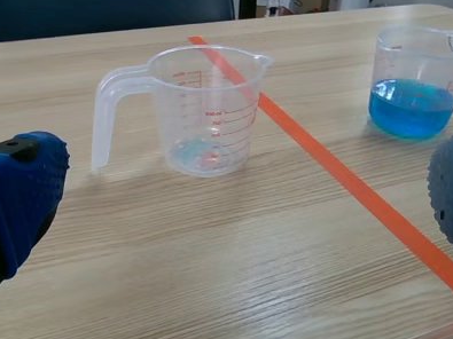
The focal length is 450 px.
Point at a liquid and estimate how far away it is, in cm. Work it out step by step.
Location: (406, 107)
Edges: (370, 97), (449, 120)
Span in the image = sqrt((449 - 370)^2 + (120 - 97)^2) = 82 px
True span: about 7.4 cm
Distance from the camera = focal length * true span / span in the image = 450 * 7.4 / 82 = 40.6 cm
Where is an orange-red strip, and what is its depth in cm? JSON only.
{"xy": [452, 275], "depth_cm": 28.8}
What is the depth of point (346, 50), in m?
0.649
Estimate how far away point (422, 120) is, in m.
0.418
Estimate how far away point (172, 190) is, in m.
0.358
